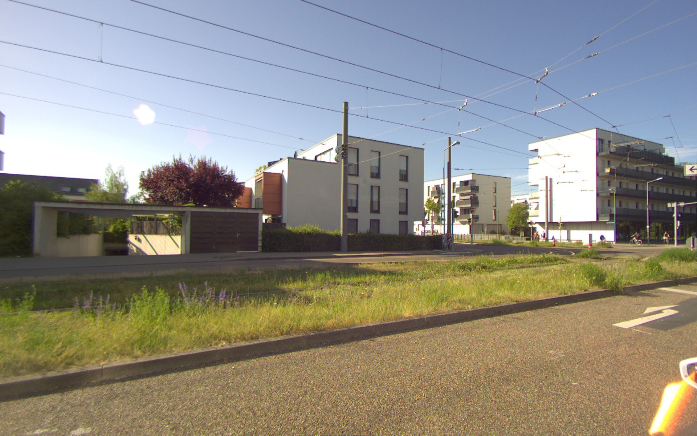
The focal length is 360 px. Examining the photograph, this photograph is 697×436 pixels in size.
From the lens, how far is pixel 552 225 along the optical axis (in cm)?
6013

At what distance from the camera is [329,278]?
10.0m

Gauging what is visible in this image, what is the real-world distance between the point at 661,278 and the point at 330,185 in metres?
21.9

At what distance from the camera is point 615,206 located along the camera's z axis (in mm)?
55800

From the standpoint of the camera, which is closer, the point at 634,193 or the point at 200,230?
the point at 200,230

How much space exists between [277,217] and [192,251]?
10.3 m

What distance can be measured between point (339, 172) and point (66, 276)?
840 inches

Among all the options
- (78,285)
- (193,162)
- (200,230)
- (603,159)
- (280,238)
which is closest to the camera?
(78,285)

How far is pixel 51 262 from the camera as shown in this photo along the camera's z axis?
46.9 ft

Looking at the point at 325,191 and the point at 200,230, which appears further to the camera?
the point at 325,191

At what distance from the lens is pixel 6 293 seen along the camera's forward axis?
22.6ft

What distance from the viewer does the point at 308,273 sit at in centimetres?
1155

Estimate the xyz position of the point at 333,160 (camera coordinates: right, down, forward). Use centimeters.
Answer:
(-144, -468, 2883)

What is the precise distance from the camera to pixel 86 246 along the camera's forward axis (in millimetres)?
28265

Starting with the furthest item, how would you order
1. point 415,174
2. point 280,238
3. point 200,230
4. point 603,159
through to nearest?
point 603,159
point 415,174
point 280,238
point 200,230

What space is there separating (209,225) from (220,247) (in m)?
1.40

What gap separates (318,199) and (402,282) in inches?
755

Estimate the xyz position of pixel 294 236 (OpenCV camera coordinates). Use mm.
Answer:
(-3648, 991, 22973)

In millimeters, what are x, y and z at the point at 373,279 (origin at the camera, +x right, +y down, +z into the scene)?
(618, 1598, 10018)

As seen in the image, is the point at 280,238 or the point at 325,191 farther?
the point at 325,191

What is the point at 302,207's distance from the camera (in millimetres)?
27518

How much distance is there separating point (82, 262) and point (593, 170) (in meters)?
61.2

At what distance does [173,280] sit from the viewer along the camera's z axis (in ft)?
28.6
